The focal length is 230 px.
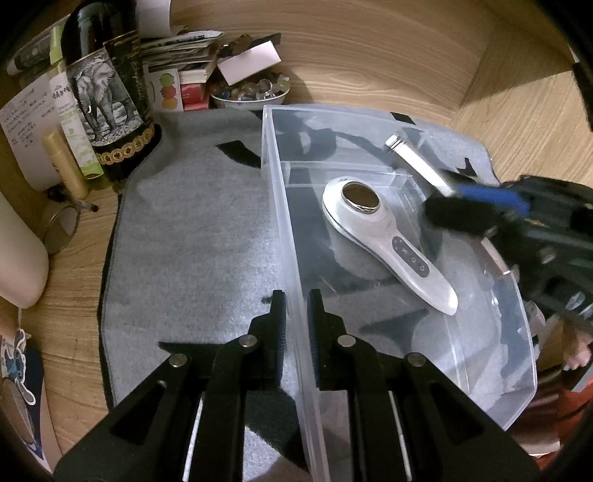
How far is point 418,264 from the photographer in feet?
0.54

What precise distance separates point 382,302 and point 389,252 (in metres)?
0.04

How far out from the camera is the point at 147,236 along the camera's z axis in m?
0.16

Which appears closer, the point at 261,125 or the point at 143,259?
the point at 143,259

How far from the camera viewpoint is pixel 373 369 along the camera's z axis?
0.199 feet

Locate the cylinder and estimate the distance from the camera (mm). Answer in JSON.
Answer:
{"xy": [415, 163], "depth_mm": 104}

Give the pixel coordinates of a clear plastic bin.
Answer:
(285,230)

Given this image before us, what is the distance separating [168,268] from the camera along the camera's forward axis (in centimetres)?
15.4

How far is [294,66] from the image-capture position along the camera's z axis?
28.5 cm

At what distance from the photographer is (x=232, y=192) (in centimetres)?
19.9

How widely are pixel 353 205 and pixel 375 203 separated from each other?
0.066 ft

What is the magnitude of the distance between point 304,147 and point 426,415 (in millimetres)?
200

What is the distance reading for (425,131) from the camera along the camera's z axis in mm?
181

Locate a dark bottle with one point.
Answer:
[108, 93]

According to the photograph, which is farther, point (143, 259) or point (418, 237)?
point (418, 237)

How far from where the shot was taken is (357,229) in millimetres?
163

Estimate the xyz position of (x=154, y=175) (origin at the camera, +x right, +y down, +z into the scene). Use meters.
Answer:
(-0.139, -0.063, 0.185)

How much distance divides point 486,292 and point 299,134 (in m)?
0.26

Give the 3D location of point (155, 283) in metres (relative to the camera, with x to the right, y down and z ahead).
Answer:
(-0.107, 0.033, 0.146)

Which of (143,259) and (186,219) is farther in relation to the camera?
(186,219)
